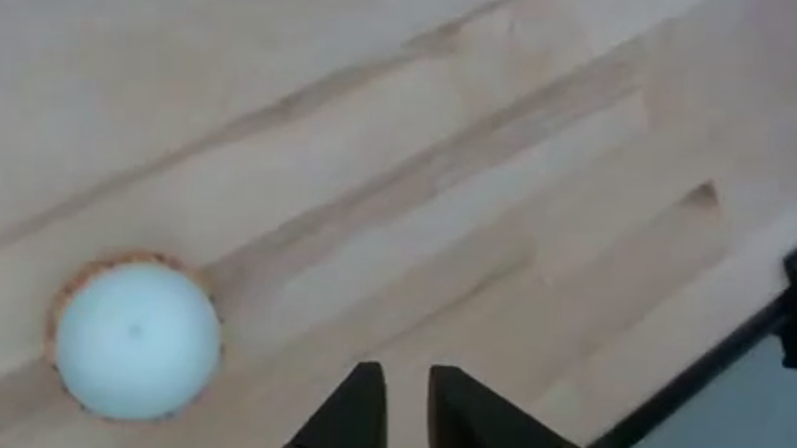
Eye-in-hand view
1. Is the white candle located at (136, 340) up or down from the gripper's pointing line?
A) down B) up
A
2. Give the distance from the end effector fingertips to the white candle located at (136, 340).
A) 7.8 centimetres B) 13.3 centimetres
B
